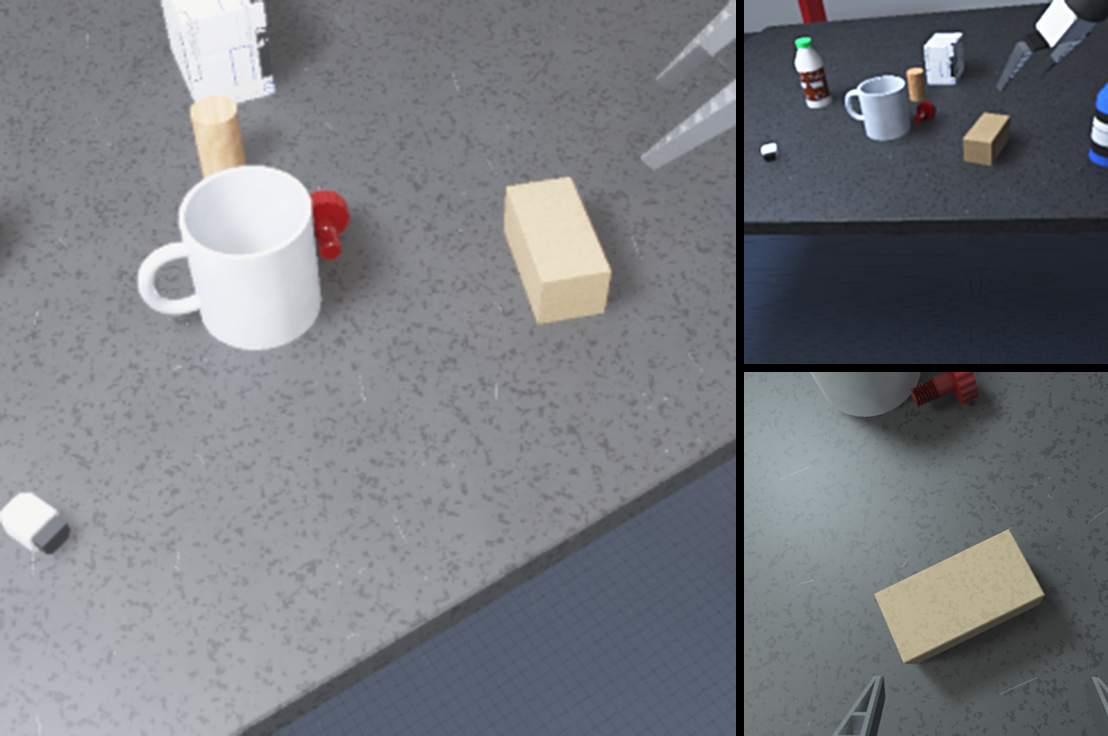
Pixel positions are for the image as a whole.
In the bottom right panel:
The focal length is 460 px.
[request] What's the z-distance of the box located at (959, 598) from the camera (centimetres)? Tell me briefly.
[reply] 28.1cm or so.
[request] Give me the direct distance from pixel (1026, 430) to the box located at (959, 598). In centimetres, please. Tell me briefly.
[reply] Estimated: 15.2cm.
[request] what is distance between the bolt located at (945, 386) and pixel (810, 475)
In centimetres, please. Tell me briefly.
[reply] Just about 12.5cm.
